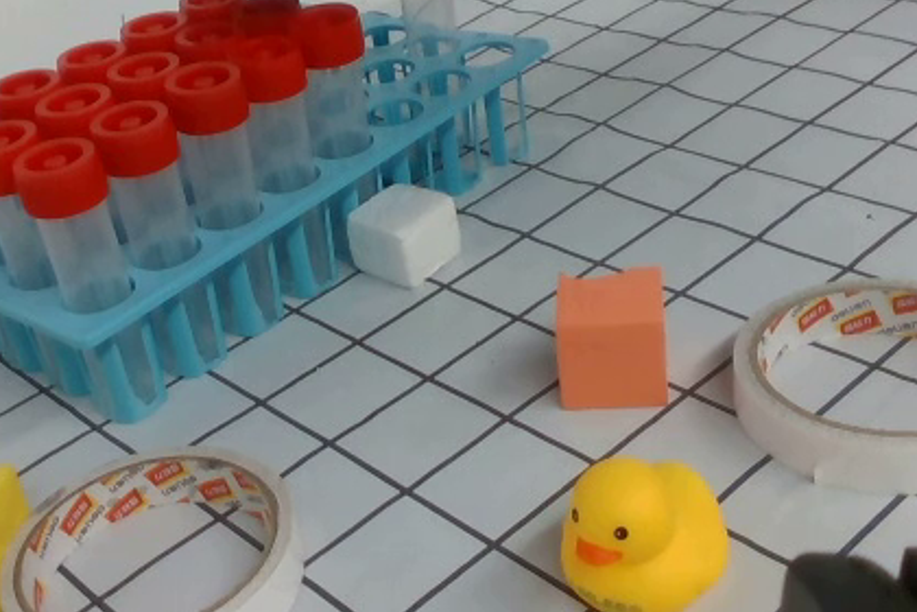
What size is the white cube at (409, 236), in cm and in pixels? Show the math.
Physical span ≈ 4.8 cm
Edges: (348, 236), (459, 236)
Span in pixels = 459 - 348 = 111 px
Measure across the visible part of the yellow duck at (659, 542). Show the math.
Physical span ≈ 5.0 cm
Edges: (563, 532), (728, 550)
Span in pixels = √((728 - 563)² + (550 - 532)²) = 166 px
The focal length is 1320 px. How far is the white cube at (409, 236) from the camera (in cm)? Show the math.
Depth = focal length × physical span / span in pixels = 1320 × 4.8 / 111 = 57.1 cm
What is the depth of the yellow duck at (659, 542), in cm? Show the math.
Depth = focal length × physical span / span in pixels = 1320 × 5.0 / 166 = 39.8 cm
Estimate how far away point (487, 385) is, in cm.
50.2
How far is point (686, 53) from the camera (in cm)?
74.7
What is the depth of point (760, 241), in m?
0.566
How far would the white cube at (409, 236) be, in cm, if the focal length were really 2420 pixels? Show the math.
Depth = focal length × physical span / span in pixels = 2420 × 4.8 / 111 = 104.6 cm
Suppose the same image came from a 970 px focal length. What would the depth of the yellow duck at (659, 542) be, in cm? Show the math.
Depth = focal length × physical span / span in pixels = 970 × 5.0 / 166 = 29.2 cm
